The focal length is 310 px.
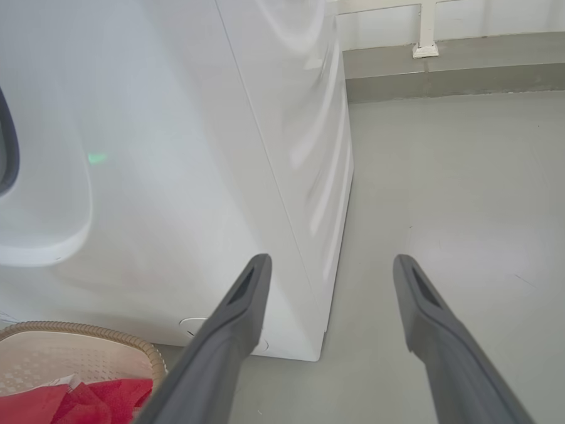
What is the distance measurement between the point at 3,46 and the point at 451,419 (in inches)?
10.64

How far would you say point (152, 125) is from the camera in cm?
17.9

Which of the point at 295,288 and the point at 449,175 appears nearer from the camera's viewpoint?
the point at 295,288

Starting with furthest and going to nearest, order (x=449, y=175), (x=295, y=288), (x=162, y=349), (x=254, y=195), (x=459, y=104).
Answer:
(x=459, y=104) → (x=449, y=175) → (x=162, y=349) → (x=295, y=288) → (x=254, y=195)

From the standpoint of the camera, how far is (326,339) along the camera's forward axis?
0.44 m

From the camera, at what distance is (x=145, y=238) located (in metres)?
0.26

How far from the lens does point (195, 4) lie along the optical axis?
16.0 cm

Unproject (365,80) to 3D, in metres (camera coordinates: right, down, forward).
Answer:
(0.253, -0.397, 0.942)

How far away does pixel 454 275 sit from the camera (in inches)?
18.26

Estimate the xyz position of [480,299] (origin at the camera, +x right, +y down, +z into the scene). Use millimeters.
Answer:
(299, 132, 422)

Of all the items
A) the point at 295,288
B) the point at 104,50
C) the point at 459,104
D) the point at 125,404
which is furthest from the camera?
the point at 459,104

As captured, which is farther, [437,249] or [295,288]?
[437,249]

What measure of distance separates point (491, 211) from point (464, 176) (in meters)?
0.12

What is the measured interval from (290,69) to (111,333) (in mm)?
343

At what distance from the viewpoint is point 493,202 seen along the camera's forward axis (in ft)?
1.81

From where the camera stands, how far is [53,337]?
1.361ft

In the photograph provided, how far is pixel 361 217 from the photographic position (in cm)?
61.3

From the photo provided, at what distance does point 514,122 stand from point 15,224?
0.97m

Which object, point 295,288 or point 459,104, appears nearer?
point 295,288

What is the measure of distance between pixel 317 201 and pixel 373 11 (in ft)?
3.08

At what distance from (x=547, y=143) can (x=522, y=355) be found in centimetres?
53.4

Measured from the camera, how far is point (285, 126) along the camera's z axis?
0.28 metres

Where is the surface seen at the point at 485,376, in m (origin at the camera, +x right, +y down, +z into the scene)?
(0.042, 0.034, 0.056)
